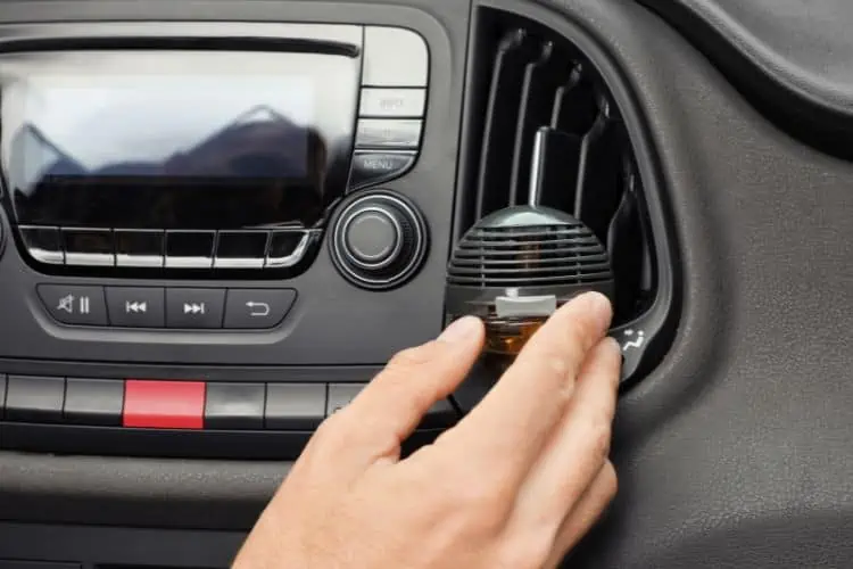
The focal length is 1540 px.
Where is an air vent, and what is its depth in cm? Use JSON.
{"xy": [557, 194], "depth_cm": 67.8}
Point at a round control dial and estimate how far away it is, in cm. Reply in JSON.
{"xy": [379, 240], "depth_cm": 65.3}
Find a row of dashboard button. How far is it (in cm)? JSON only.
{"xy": [166, 248], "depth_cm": 67.4}
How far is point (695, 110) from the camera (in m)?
0.645
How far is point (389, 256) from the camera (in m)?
0.652
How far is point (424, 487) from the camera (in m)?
0.554
